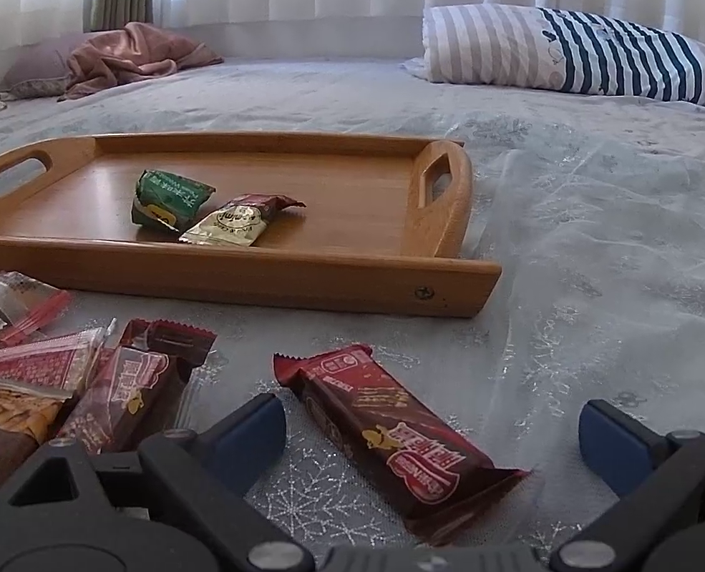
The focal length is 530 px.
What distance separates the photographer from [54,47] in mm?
1153

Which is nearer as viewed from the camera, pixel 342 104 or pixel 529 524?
pixel 529 524

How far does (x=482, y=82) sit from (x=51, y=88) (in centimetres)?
103.0

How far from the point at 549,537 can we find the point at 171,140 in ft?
1.447

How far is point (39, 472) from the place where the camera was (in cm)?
7.8

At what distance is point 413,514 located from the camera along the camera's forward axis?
122mm

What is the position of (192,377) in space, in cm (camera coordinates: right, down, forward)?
(-5.7, 3.2, 18.1)

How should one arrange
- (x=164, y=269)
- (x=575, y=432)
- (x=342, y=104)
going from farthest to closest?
(x=342, y=104)
(x=164, y=269)
(x=575, y=432)

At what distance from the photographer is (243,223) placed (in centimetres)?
27.6

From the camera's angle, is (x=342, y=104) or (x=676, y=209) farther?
(x=342, y=104)

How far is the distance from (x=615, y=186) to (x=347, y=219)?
20.5 cm

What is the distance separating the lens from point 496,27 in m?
1.097

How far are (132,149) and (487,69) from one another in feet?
2.807

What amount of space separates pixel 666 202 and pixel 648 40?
1.102 meters

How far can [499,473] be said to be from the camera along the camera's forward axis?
0.416 feet

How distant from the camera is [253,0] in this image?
1564mm

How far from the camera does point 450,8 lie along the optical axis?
4.003ft

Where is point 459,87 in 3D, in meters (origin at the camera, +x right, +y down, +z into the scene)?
(0.207, -0.402, 1.013)

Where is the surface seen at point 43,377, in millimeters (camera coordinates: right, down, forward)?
(-107, 31, 159)

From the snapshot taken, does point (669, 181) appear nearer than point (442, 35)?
Yes

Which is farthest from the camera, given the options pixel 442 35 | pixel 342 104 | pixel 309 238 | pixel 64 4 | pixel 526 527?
pixel 64 4

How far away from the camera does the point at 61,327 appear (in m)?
0.211

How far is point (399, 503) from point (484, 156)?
0.336m
